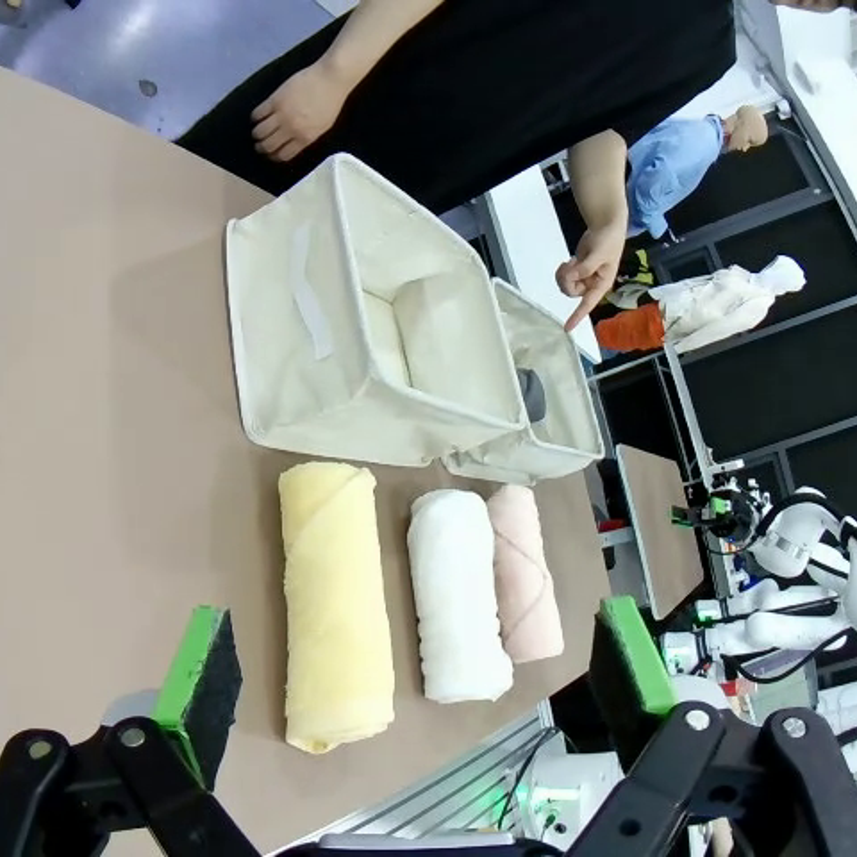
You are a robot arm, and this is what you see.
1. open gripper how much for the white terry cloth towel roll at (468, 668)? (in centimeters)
7.6
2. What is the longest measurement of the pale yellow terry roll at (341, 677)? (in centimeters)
20.8
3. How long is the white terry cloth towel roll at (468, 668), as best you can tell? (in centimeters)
20.3
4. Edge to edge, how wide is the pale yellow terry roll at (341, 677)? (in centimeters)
7.2
